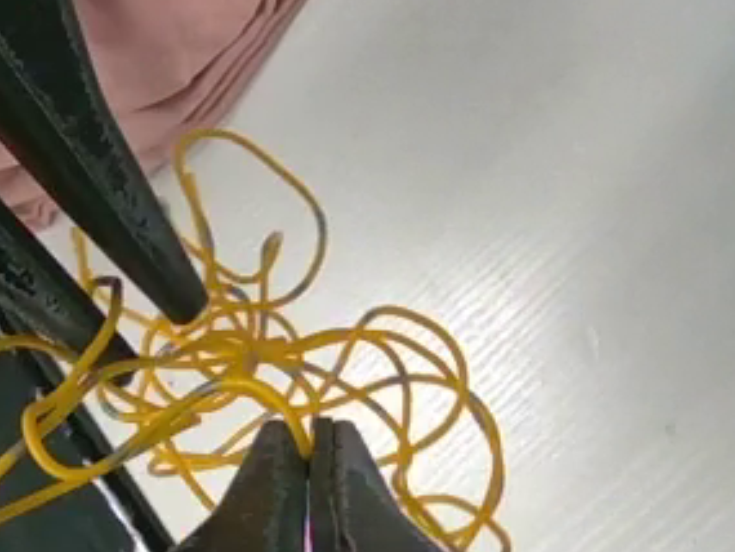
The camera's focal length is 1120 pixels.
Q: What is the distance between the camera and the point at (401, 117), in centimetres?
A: 35.9 centimeters
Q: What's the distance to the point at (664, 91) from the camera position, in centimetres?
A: 32.6 centimeters
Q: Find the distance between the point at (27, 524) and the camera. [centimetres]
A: 39.8 centimeters
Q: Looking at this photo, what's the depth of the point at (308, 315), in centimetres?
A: 36.4 centimeters
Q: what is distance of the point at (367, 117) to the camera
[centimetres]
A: 36.3 centimeters
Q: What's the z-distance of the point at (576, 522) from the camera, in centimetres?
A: 32.2 centimeters
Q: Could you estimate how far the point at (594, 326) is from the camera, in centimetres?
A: 32.7 centimeters
